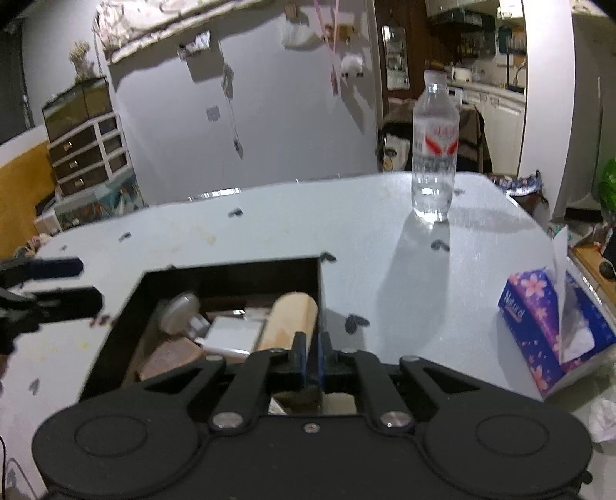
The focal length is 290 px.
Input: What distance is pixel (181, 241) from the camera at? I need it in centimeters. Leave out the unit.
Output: 44.8
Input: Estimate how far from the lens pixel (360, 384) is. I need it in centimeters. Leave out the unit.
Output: 7.6
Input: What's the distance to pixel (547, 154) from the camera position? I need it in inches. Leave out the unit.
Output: 43.6
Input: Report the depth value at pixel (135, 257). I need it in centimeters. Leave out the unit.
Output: 43.2
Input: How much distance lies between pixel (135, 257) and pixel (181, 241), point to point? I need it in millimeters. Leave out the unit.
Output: 92
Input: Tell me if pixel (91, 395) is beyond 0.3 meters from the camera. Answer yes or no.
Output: No.
